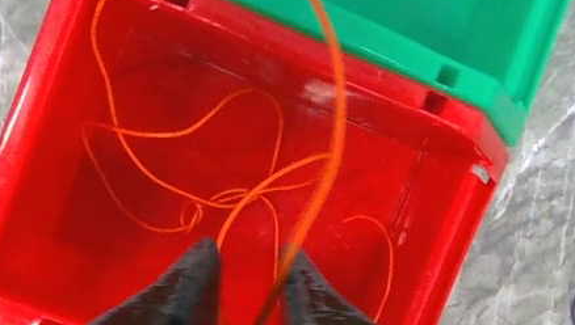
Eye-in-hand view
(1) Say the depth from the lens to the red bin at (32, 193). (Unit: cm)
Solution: Around 19 cm.
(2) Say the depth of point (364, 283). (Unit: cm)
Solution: Around 26 cm.
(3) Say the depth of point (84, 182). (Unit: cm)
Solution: Around 24 cm.
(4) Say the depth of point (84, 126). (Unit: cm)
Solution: Around 22 cm.
